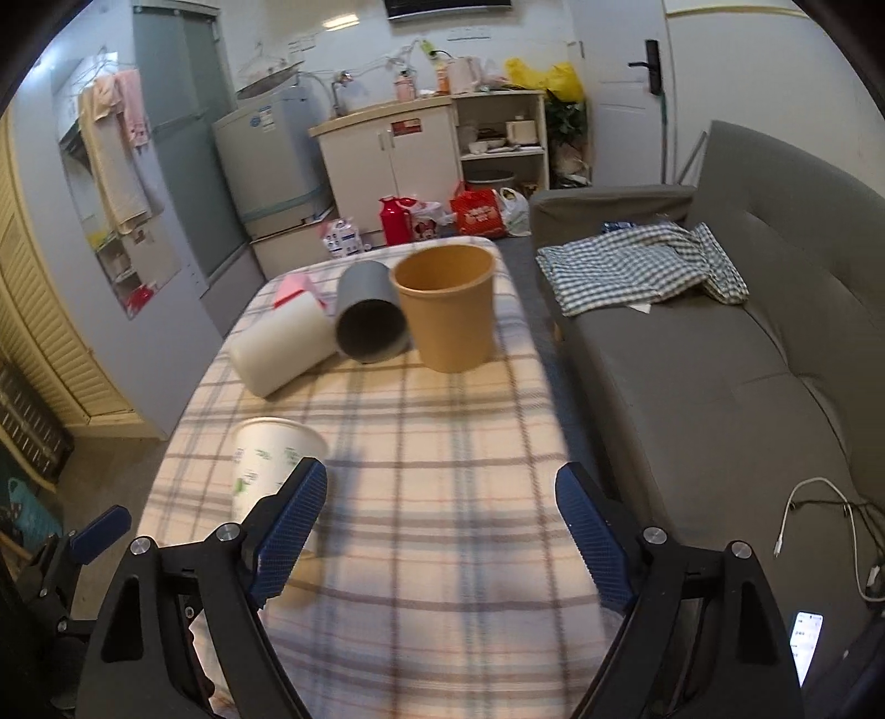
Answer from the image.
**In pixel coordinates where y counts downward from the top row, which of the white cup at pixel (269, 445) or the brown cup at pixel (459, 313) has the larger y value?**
the white cup

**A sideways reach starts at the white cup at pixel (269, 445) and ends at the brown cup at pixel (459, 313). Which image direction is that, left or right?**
right

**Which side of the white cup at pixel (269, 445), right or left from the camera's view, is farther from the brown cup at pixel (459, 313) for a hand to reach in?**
left

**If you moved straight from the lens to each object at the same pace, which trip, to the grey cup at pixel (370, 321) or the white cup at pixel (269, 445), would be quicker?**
the white cup

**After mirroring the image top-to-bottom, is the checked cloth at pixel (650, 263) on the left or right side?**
right

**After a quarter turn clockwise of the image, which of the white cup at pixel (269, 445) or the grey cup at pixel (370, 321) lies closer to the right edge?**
the grey cup

